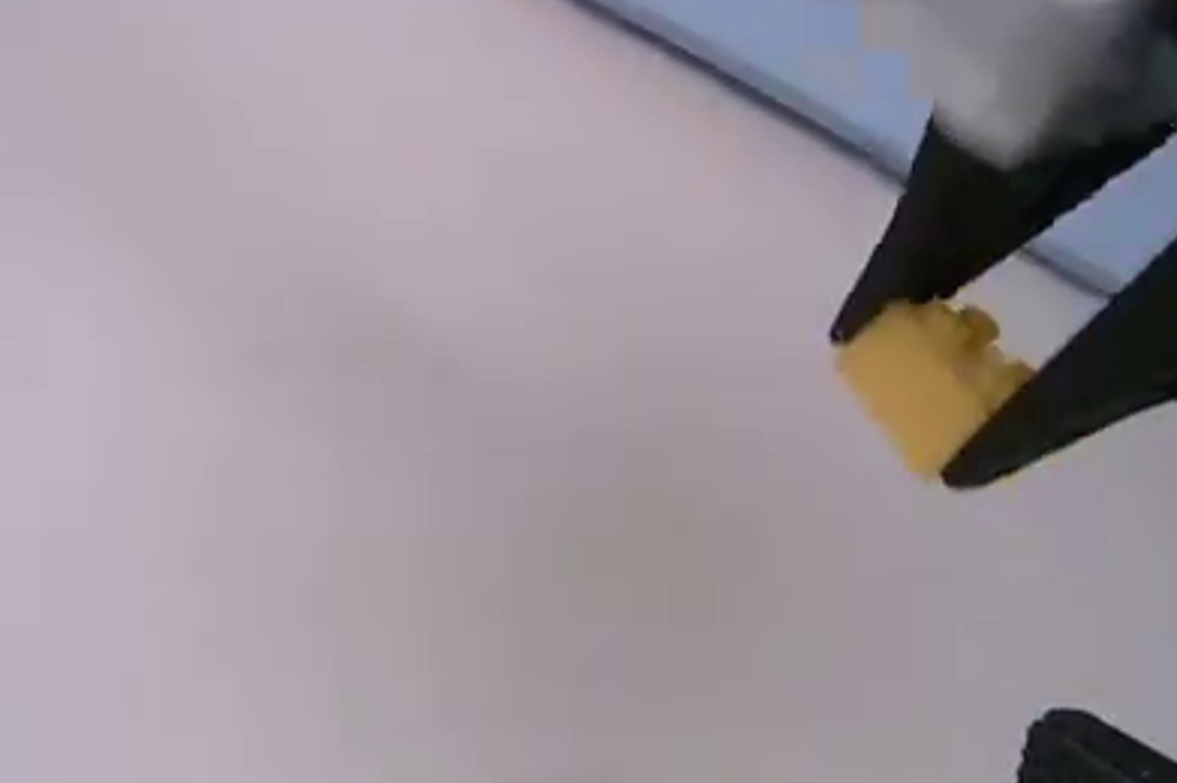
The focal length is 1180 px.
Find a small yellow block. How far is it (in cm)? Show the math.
Position in the image: (922, 383)
Edges: (875, 423), (997, 325)
Size in pixels = √((997 − 875)² + (423 − 325)²) = 156 px
Actual size ≈ 3.1 cm
Distance = focal length × actual size / size in pixels = 1180 × 3.1 / 156 = 23.4 cm
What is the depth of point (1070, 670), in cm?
36.6
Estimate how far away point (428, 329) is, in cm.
37.2
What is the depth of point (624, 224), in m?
0.435
